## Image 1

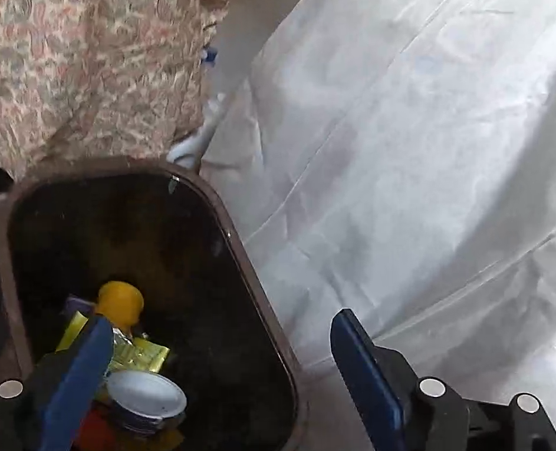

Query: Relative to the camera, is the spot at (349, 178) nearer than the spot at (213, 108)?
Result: yes
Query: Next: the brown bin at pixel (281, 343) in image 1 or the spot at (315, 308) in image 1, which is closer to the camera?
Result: brown bin at pixel (281, 343) in image 1
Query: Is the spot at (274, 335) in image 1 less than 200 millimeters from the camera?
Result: no
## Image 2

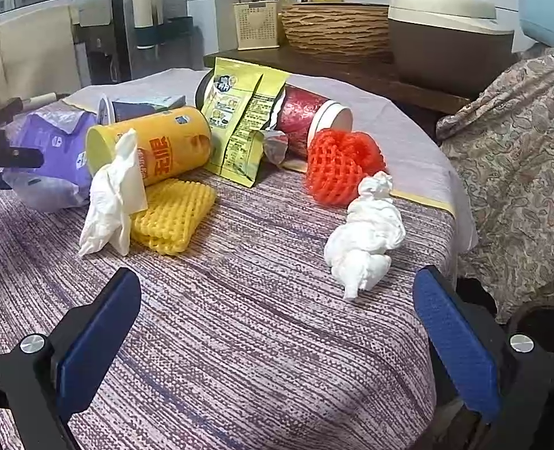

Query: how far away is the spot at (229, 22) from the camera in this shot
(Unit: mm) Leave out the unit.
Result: 983
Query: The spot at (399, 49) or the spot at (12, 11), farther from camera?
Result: spot at (12, 11)
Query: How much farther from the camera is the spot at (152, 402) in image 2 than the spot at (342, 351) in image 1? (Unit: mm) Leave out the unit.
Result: 61
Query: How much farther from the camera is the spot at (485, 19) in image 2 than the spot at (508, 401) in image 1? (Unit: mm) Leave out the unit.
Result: 325
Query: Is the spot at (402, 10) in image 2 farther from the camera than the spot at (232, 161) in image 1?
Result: yes
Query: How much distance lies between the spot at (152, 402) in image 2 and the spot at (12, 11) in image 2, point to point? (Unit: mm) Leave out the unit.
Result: 1385
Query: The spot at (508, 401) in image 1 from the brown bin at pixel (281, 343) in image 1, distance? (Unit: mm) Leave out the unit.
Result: 191
